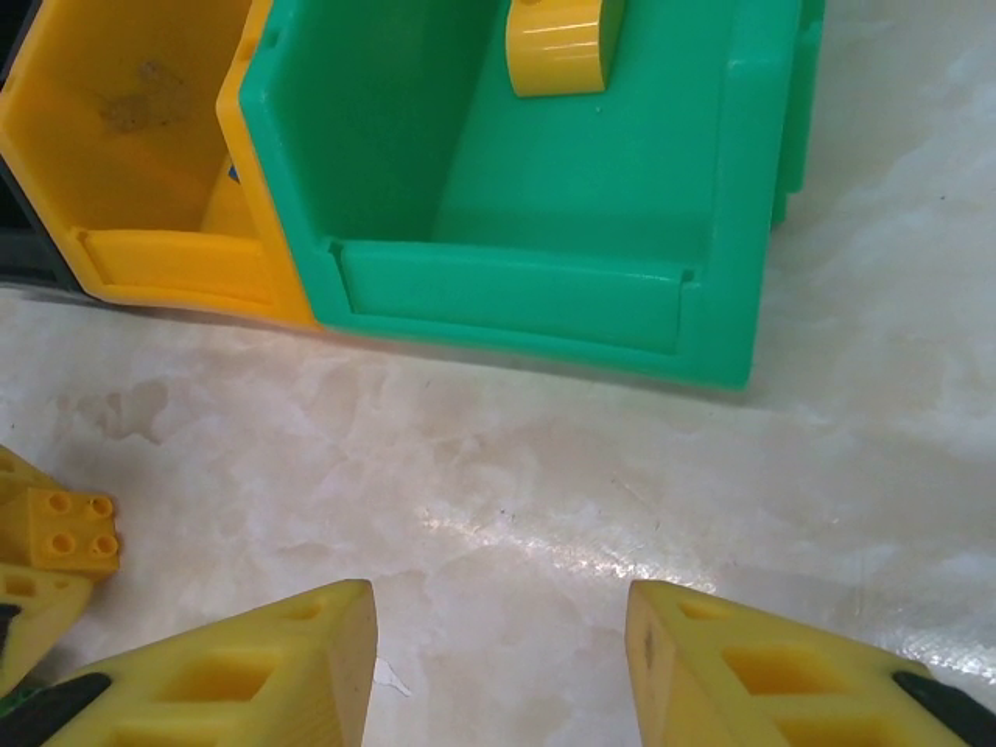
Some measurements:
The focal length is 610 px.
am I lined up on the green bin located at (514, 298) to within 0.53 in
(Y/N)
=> N
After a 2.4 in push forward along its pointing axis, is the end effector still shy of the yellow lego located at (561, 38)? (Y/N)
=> Y
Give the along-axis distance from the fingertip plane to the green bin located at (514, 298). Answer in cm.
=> 7.3 cm
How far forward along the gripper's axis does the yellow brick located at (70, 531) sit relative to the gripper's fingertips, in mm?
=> 114 mm
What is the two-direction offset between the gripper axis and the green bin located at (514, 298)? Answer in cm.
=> 0.4 cm right, 2.6 cm up
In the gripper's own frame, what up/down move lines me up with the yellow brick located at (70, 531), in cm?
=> 8.0 cm down
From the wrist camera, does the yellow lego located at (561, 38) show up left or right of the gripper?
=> right
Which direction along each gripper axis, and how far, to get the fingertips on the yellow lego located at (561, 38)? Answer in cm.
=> 2.0 cm right, 8.6 cm up, 14.8 cm forward
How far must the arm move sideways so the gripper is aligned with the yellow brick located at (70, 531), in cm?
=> 16.3 cm left
